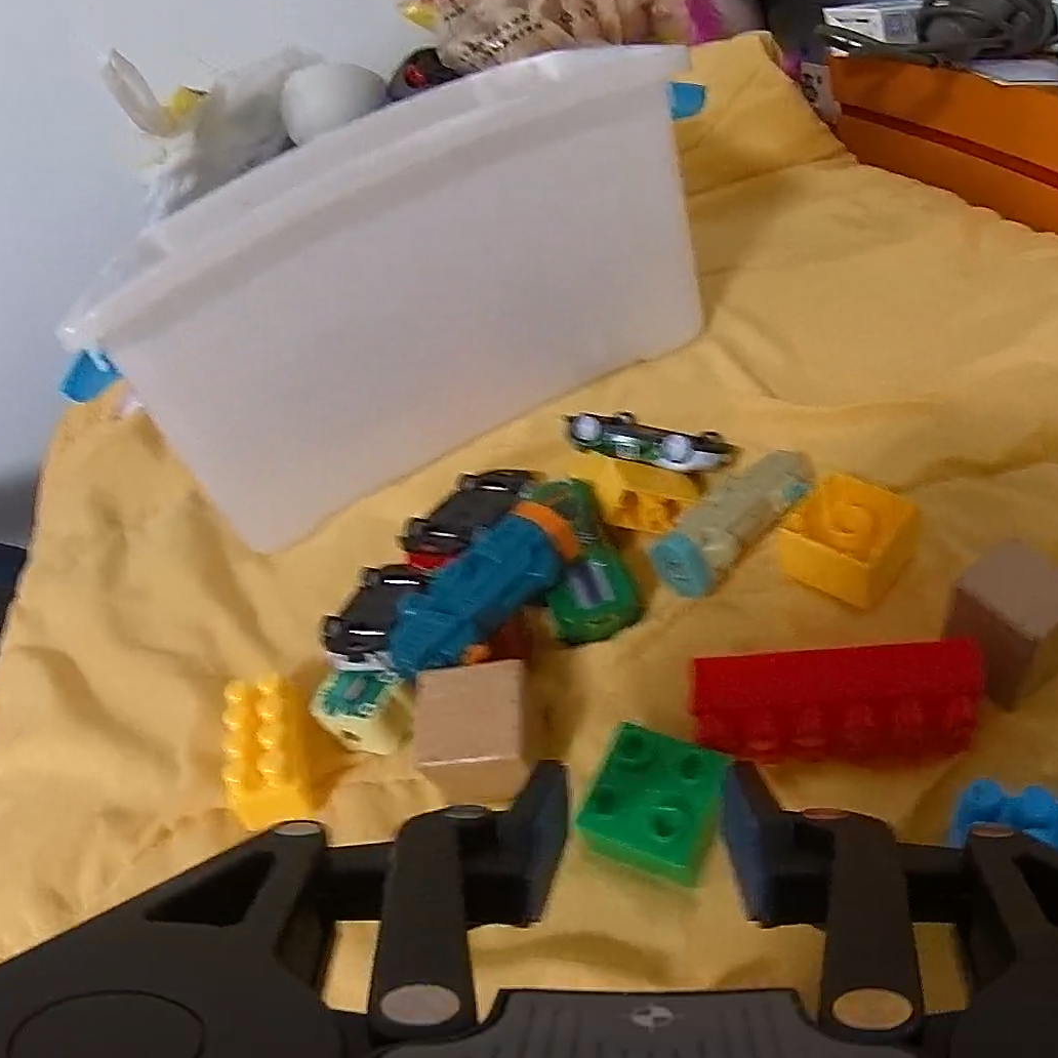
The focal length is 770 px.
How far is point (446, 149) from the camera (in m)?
0.223
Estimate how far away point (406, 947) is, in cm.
6.9
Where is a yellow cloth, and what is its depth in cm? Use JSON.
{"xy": [902, 311], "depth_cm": 31.6}
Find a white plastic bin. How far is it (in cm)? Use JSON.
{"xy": [400, 311], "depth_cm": 26.6}
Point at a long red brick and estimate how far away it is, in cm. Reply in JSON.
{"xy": [836, 705], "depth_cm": 18.2}
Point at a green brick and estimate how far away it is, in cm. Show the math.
Pixel: (649, 817)
Endpoints: (630, 868), (676, 738)
Size in pixels = √((676 − 630)² + (868 − 738)²) = 138 px
Real size ≈ 3.4 cm
Distance from the camera = focal length × real size / size in pixels = 770 × 3.4 / 138 = 19.0 cm
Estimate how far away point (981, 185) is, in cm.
38.0
